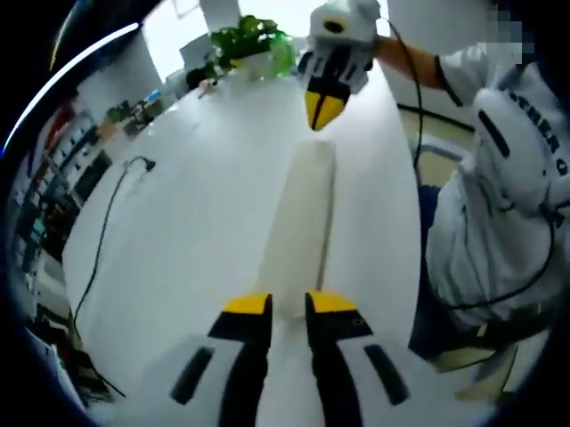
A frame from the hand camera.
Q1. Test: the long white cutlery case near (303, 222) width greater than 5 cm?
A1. yep

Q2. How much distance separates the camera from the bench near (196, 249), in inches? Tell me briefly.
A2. Seen from the camera, the bench near (196, 249) lies at a depth of 8.9 in.

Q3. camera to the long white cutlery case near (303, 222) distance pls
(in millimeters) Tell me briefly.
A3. The camera sees the long white cutlery case near (303, 222) at a depth of 220 mm.

